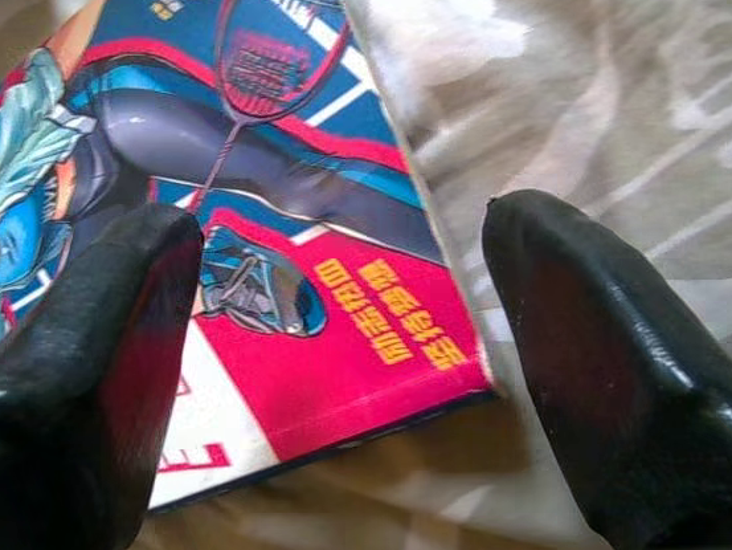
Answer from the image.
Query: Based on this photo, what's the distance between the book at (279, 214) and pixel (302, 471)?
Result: 5.8 cm
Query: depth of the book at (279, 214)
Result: 12.3 cm
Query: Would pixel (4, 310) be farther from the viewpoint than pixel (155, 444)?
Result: yes
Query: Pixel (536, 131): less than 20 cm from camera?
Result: yes
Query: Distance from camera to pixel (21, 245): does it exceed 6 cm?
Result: yes
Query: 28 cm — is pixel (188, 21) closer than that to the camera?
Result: yes
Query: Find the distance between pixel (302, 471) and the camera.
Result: 11.9 cm
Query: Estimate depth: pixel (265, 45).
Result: 13.3 cm
